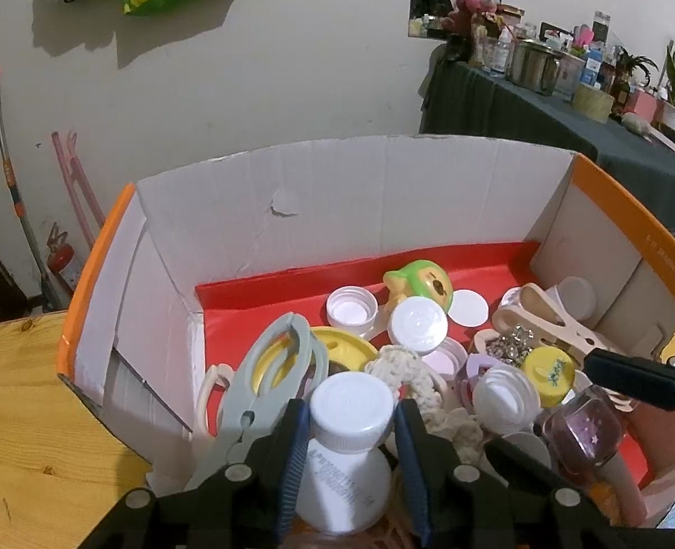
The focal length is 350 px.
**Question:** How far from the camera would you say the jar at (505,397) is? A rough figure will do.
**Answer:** about 13 cm

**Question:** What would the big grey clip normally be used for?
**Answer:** Clipping or pegging things in place

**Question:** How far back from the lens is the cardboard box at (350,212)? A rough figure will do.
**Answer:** about 20 cm

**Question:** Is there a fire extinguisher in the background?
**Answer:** Yes, there is a small red one on the left near the wall.

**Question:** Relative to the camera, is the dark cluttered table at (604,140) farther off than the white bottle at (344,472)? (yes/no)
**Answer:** yes

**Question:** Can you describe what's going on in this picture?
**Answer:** A dark gripper reaches into an open box, with a white-capped bottle between its jaws. The box holds a jumble of small things such as plastic lids, large clips and a green and yellow toy, and it sits on a light wooden surface. Behind it are a plain pale wall and a table crowded with assorted items.

